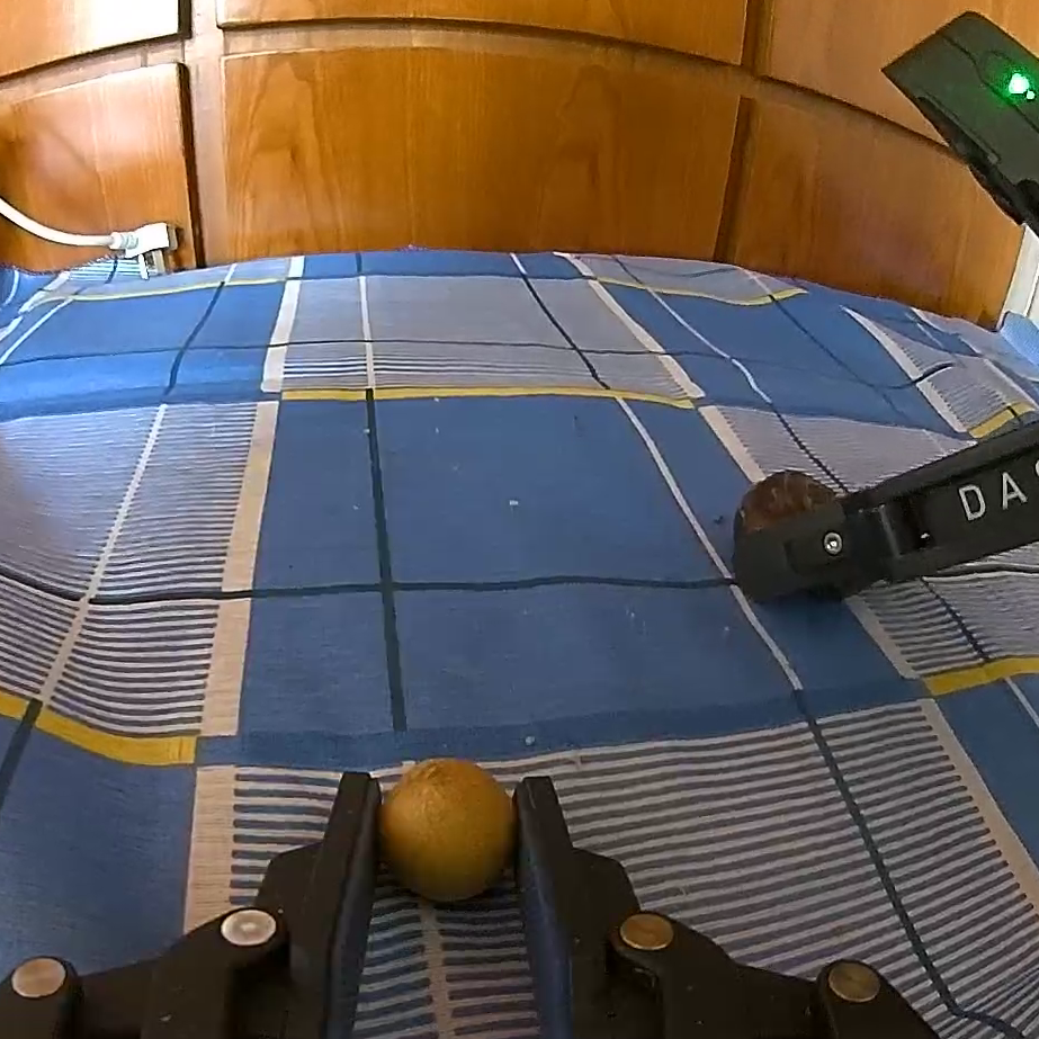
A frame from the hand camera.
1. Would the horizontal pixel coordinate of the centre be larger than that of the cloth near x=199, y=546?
Yes
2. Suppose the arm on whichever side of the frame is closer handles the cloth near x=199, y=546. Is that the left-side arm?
Yes
